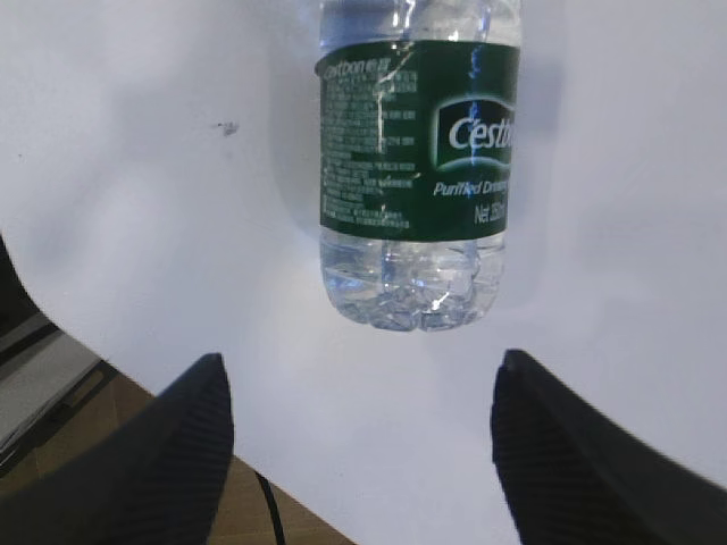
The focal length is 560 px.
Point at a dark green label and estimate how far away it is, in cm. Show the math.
Location: (417, 114)
Edges: (417, 42), (417, 241)
Size in pixels = 241 − 42 = 199 px
True size ≈ 5.3 cm
Distance = focal length × true size / size in pixels = 560 × 5.3 / 199 = 14.9 cm
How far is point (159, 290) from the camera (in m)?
0.210
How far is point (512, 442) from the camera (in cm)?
10.7
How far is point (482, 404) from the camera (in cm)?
23.9
